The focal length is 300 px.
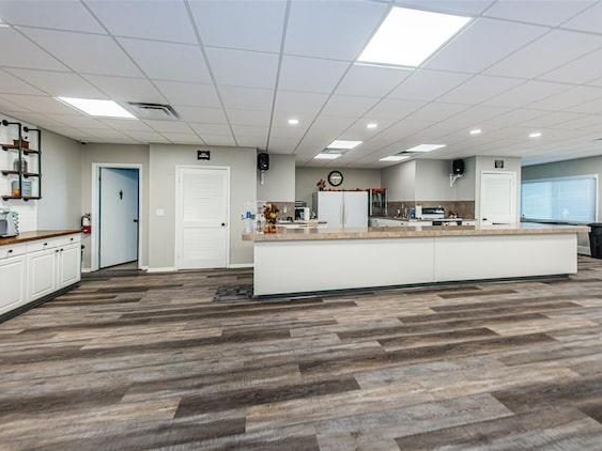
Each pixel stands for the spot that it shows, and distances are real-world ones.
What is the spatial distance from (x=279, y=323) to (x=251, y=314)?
0.44 metres

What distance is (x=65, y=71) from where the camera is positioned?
9.30 feet

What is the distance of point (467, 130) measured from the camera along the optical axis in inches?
195

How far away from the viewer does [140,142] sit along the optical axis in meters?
5.81

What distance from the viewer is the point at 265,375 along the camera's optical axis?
2.19 meters

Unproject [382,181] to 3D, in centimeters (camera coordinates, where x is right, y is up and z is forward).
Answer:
(264, 144, 975)

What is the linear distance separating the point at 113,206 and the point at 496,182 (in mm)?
8821

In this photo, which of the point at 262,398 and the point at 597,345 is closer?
the point at 262,398

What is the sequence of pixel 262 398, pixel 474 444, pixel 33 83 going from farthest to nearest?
1. pixel 33 83
2. pixel 262 398
3. pixel 474 444

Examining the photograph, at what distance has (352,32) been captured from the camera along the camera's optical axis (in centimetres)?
219

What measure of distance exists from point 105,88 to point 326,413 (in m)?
3.70

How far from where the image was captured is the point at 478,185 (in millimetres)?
7246

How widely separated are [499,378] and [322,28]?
2797mm

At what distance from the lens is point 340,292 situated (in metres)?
4.19

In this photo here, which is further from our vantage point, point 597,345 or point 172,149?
point 172,149

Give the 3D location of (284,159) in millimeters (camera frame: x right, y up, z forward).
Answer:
(-375, 1544, 7071)

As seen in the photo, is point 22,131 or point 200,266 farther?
point 200,266

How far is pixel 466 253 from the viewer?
4656mm

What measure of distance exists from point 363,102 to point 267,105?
116 cm

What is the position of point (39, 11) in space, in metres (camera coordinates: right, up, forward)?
(-1.72, 1.41, 1.99)

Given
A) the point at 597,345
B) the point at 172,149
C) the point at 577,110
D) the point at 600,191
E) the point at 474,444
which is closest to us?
the point at 474,444

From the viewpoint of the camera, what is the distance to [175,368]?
231 cm

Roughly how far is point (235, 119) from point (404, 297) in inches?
134
